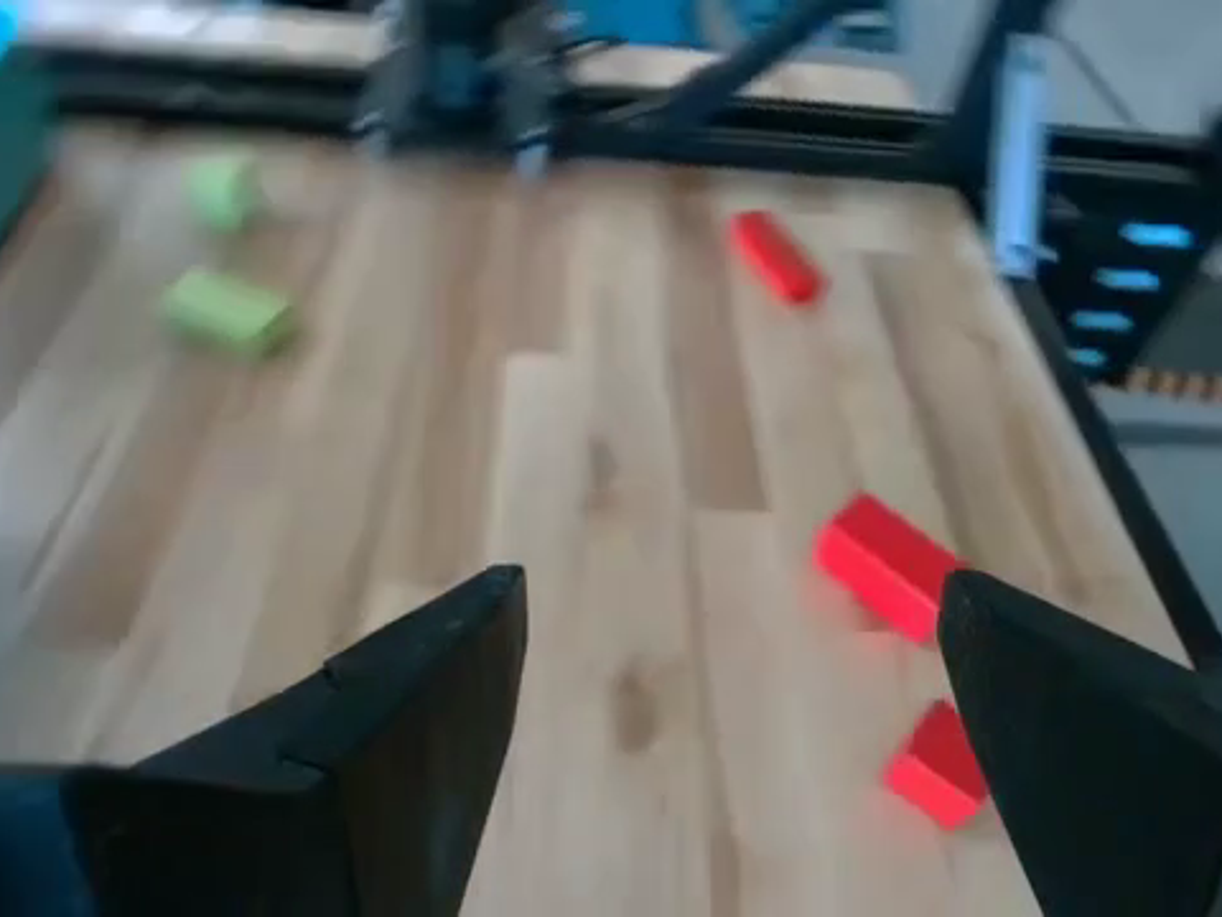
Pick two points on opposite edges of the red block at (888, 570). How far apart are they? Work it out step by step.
Physical size ≈ 3.9 cm
Endpoints: (866, 601), (919, 529)
Size in pixels = √((919 − 866)² + (601 − 529)²) = 89 px
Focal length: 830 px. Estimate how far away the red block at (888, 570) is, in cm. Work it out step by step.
Depth = focal length × physical size ÷ size in pixels = 830 × 3.9 ÷ 89 = 36.4 cm
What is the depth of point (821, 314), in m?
0.496
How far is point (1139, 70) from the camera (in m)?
2.663
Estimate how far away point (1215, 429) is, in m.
1.753
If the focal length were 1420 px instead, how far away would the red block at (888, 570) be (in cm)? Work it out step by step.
Depth = focal length × physical size ÷ size in pixels = 1420 × 3.9 ÷ 89 = 62.2 cm
